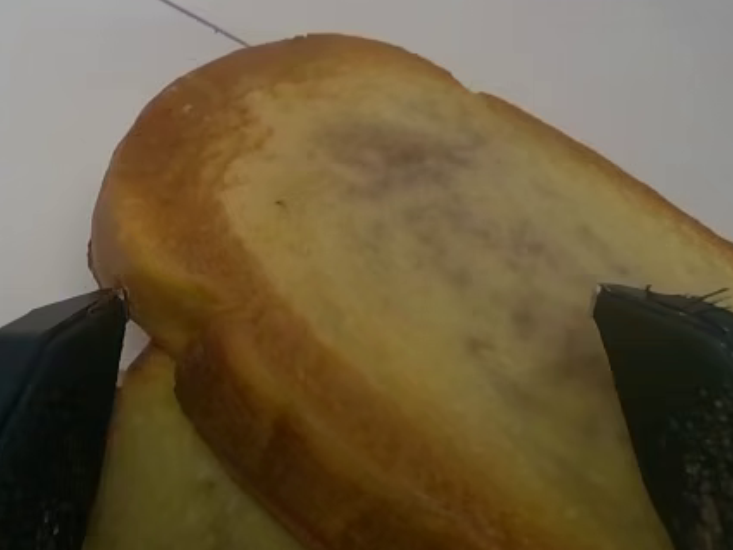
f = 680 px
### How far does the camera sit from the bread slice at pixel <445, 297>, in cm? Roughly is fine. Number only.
10

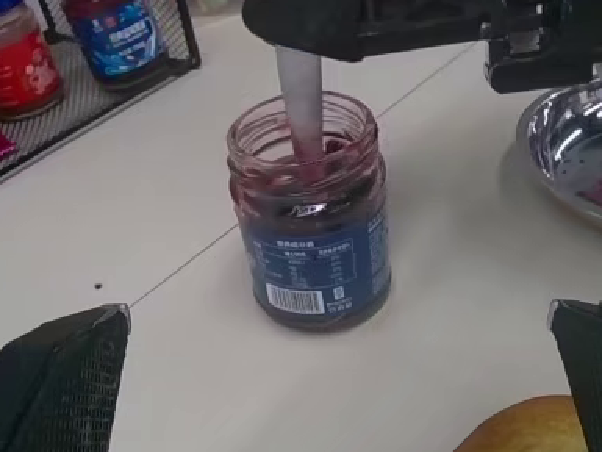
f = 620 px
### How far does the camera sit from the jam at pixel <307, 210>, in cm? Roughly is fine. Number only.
21

